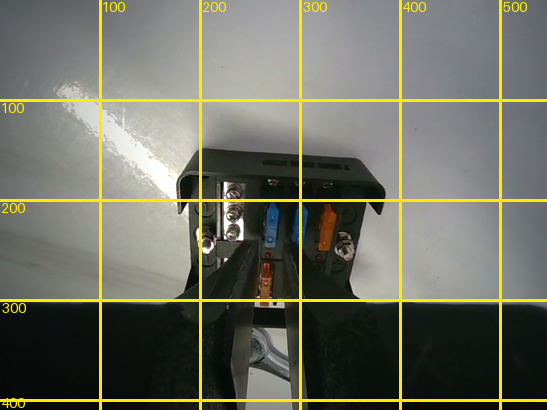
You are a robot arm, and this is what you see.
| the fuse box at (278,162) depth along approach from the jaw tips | 0.032 metres |
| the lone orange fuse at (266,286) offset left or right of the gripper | right: 0.001 metres |
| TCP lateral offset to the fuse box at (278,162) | right: 0.007 metres |
